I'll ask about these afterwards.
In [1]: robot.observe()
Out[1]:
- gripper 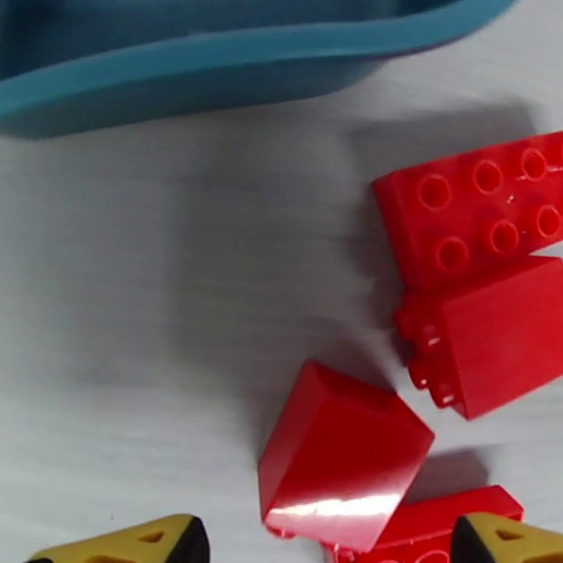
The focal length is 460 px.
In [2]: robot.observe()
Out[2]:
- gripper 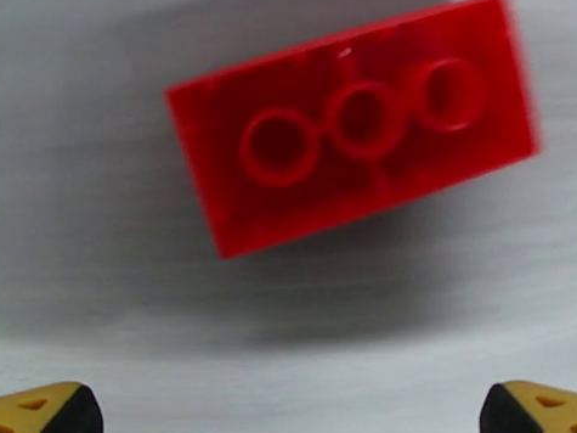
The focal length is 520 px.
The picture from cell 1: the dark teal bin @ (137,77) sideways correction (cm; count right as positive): -2.7
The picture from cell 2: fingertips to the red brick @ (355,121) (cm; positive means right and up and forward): 1.2, 5.3, 2.4
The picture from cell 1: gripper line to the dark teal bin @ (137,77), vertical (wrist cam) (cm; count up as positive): 9.0
